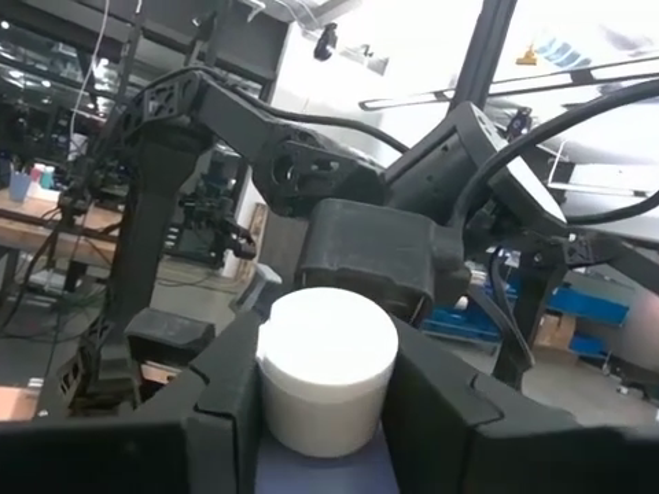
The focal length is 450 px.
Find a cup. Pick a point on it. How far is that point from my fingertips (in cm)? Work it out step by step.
Where the fingertips would meet: at (330, 329), depth ≈ 11.0 cm
Cup: at (328, 334), depth ≈ 8.9 cm
Ahead = object depth − fingertip depth = 8.9 − 11.0 = -2.1 cm
Right of the fingertips ≈ -0.2 cm
Down from the fingertips ≈ -0.2 cm
Straight-line distance = √(ahead² + right² + down²) = √((-2.1)² + (-0.2)² + (-0.2)²) = 2.1 cm
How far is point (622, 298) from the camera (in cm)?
468.5
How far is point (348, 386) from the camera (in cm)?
8.0
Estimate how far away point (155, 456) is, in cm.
3.5
